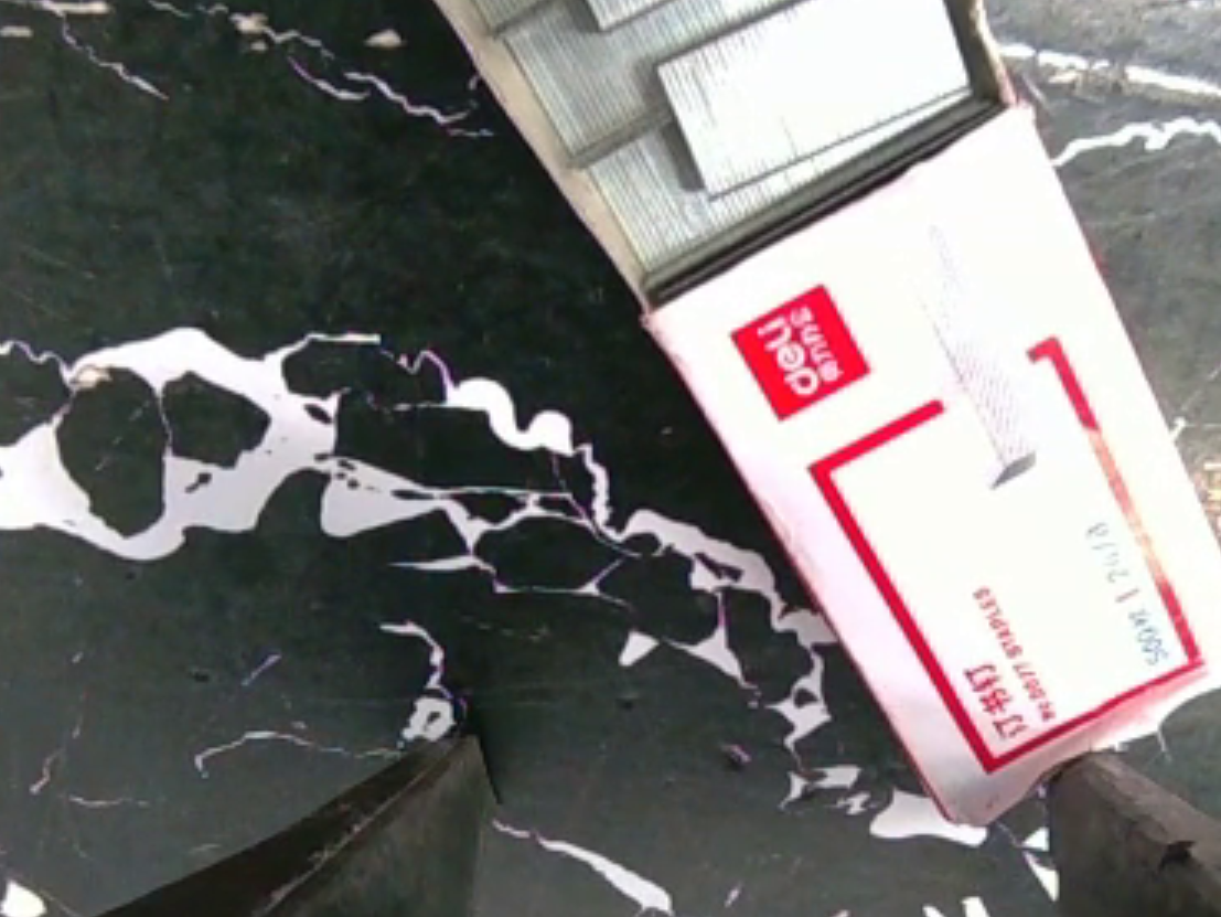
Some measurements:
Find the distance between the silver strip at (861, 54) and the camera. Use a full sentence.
From the lens, the silver strip at (861, 54) is about 11cm away.
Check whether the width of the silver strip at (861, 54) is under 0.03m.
Yes.
